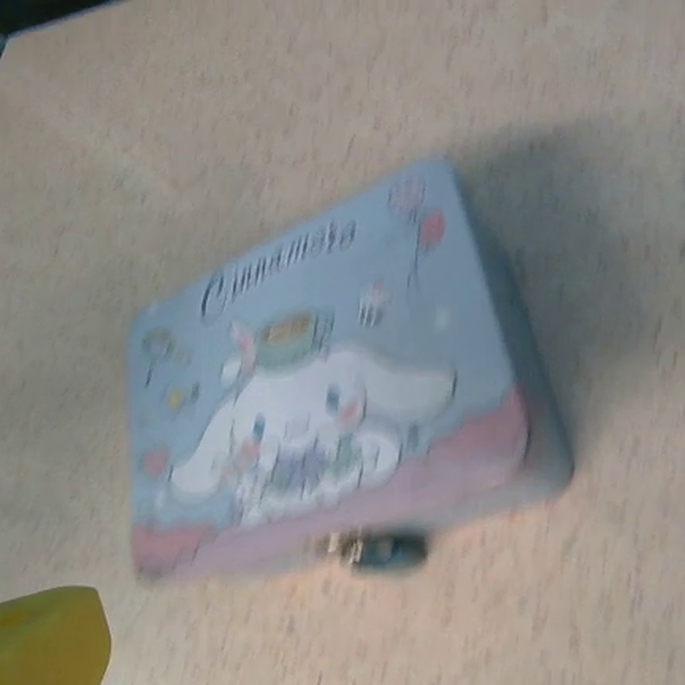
Q: Would the hand remain short of the padlock seen at (389, 551) following a 20cm forward move along its axis?
(A) No
(B) Yes
A: A
